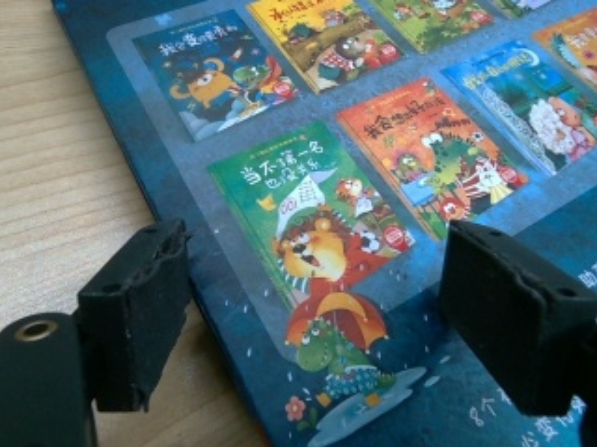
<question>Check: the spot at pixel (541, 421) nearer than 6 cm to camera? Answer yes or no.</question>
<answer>No.</answer>
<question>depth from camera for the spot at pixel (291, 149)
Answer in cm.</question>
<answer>~11.1 cm.</answer>
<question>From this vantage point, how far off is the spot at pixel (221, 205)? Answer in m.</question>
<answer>~0.099 m.</answer>
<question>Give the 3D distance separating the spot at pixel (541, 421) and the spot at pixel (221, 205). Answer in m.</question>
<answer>~0.084 m.</answer>
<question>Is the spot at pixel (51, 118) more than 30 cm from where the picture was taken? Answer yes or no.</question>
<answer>No.</answer>
